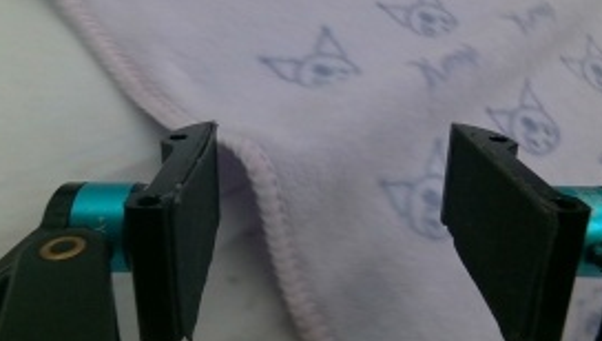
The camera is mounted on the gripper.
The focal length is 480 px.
Q1. Judging from the image, how far is the spot at (91,122) from the spot at (461,40)? (Unit: millimetres) Return JSON.
A1. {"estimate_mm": 132}

Q2. Judging from the image, how far is the spot at (341,182) from the spot at (313,85)? (Unit: millimetres) Return JSON.
A2. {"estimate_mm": 35}

Q3. Judging from the image, how far is the spot at (364,131) from the spot at (29,120)? (Unit: millimetres) Return JSON.
A3. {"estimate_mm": 83}

Q4. Which is the more faraway one, the spot at (364,131) or the spot at (461,40)? Return JSON.
A4. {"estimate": "spot at (461,40)"}

